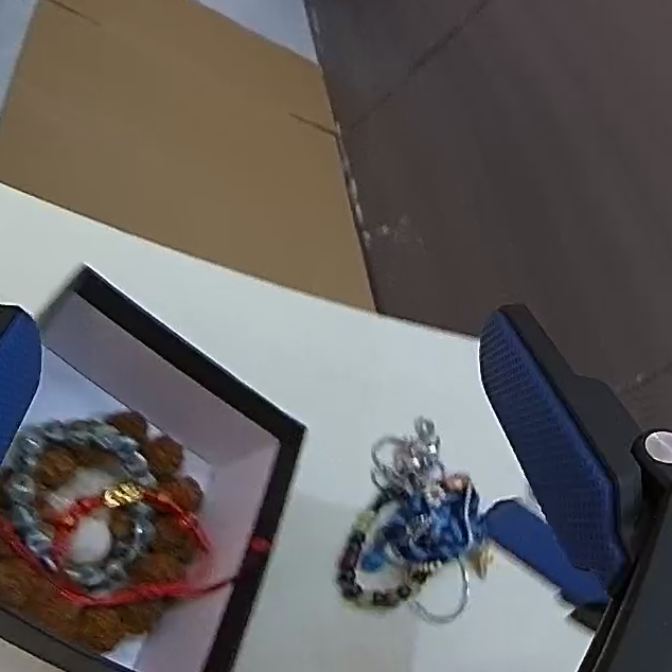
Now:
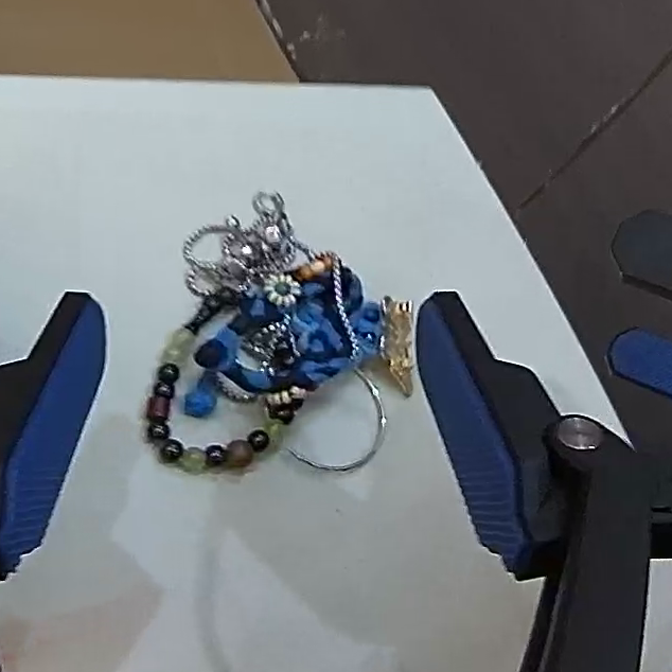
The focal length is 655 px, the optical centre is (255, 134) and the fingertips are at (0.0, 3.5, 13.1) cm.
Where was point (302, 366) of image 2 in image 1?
[440, 548]
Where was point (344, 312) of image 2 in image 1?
[467, 517]
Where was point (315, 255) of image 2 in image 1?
[452, 473]
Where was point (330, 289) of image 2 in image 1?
[461, 500]
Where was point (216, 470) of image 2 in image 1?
[374, 607]
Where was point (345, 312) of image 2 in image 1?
[467, 516]
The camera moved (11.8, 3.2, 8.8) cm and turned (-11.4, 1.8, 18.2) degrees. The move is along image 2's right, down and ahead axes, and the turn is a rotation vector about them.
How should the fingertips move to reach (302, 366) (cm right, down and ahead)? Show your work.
Match in image 1: (440, 548)
Lens distortion: too large to triangulate
Depth ≈ 21.5 cm
Right of the camera ≈ 1.6 cm
Down from the camera ≈ 8.0 cm
Offset = (right, down, depth) - fingertips = (1.6, 8.0, 21.5) - (0.0, 3.5, 13.1) = (1.6, 4.5, 8.4) cm
Is that point where the fingertips would close? no
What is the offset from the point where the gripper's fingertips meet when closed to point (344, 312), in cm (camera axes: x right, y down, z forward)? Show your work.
Match in image 1: (467, 517)
Lens distortion: too large to triangulate
Depth ≈ 24.2 cm
Right of the camera ≈ 3.4 cm
Down from the camera ≈ 6.8 cm
Offset = (right, down, depth) - fingertips = (3.4, 6.8, 24.2) - (0.0, 3.5, 13.1) = (3.4, 3.3, 11.1) cm
Is that point where the fingertips would close? no
